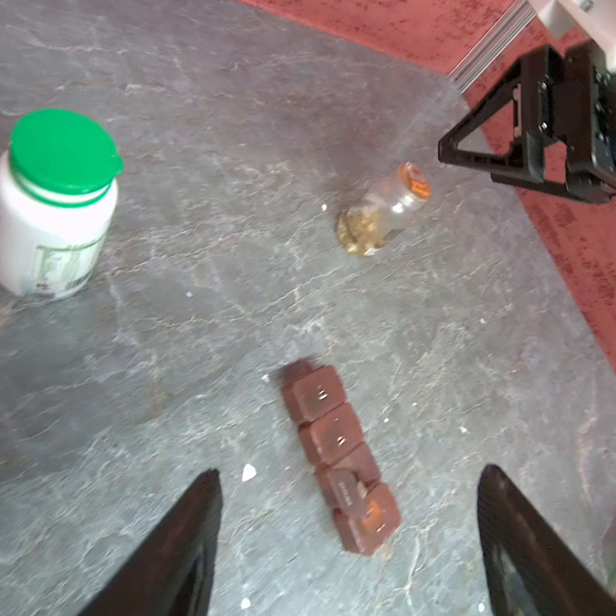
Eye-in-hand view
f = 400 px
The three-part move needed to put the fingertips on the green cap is 0.122 m left, 0.049 m up and 0.116 m forward.
